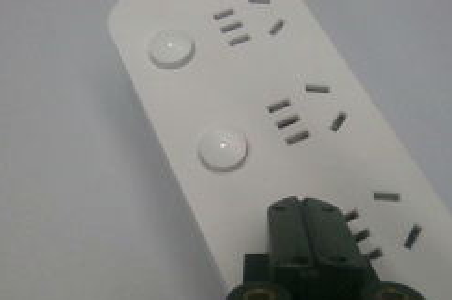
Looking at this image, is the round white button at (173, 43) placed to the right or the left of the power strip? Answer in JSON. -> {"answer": "left"}
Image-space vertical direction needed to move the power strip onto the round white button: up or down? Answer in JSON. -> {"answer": "up"}
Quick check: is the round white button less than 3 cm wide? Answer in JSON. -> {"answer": true}
